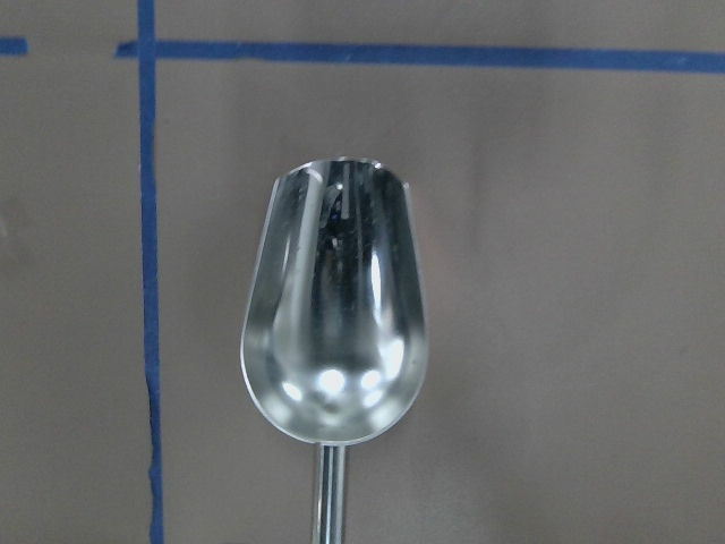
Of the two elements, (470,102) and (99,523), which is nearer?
(470,102)

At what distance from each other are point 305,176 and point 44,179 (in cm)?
16.4

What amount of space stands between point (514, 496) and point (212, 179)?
10.30 inches

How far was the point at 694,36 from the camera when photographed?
264 mm

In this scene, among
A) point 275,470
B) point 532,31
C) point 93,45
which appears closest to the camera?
point 532,31

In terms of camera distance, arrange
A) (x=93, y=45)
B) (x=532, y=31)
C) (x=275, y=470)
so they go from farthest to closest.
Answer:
(x=275, y=470) > (x=93, y=45) > (x=532, y=31)

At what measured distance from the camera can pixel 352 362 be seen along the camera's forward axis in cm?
26.9

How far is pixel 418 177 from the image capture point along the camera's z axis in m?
0.290

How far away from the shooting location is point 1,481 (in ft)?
1.160

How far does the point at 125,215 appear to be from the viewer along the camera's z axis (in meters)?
0.311

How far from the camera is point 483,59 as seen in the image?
0.275 metres

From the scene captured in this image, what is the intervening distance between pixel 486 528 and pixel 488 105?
25.2 centimetres

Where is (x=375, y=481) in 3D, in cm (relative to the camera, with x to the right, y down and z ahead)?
(0.7, 13.1, 32.6)

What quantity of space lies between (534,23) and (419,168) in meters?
0.093

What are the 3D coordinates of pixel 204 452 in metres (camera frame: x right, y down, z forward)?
(-0.102, 0.116, 0.334)

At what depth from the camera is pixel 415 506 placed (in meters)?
0.326

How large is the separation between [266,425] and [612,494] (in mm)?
213

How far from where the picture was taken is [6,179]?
0.314 m

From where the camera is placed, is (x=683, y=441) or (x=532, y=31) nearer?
(x=532, y=31)

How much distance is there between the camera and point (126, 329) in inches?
12.76

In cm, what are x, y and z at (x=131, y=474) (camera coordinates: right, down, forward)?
(-15.2, 13.3, 34.2)

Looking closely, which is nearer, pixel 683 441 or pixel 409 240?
pixel 409 240

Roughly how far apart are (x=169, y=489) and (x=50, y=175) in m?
0.210
